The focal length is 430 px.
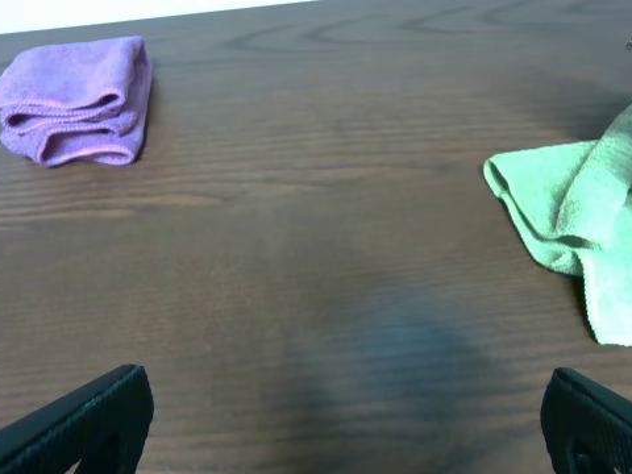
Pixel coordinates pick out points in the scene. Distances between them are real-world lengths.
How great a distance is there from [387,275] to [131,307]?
15.6 cm

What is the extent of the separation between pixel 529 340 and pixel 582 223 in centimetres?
8.9

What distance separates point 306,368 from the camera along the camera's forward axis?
0.750 feet

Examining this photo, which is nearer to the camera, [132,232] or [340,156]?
[132,232]

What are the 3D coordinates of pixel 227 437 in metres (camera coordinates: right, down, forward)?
(-0.043, 0.097, 0.210)

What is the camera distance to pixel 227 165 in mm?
343

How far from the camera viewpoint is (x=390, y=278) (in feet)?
0.856

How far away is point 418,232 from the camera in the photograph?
0.927 ft

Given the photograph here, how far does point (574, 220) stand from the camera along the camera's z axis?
0.261 metres

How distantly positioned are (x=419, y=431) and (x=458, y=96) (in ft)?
0.970

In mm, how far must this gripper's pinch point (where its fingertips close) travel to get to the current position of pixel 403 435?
129

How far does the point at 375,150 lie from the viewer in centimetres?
34.0

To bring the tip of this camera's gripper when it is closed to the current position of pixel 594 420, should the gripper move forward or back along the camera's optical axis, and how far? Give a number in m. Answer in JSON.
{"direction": "back", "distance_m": 0.022}

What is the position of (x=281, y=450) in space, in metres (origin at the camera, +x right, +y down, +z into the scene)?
(-0.016, 0.101, 0.203)

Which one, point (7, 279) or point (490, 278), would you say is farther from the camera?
point (7, 279)

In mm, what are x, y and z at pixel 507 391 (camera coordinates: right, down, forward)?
(97, 79, 210)

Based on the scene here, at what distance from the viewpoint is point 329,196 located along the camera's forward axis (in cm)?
31.1

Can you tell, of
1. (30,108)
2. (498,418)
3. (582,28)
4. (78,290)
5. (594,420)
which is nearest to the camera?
(594,420)

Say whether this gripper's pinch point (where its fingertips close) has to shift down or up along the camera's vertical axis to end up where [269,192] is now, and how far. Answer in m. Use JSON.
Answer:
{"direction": "up", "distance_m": 0.066}

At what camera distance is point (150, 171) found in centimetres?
34.5

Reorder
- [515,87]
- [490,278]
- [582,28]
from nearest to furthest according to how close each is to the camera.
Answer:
1. [490,278]
2. [515,87]
3. [582,28]

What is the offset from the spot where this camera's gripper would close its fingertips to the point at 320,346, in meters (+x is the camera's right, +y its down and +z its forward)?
(-0.002, 0.027, 0.141)

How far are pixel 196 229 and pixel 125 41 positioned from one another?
0.715ft

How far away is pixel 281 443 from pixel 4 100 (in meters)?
0.326

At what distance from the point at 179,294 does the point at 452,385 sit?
16.6cm

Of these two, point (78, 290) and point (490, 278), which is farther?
point (78, 290)

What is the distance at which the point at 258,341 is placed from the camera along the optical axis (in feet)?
0.791
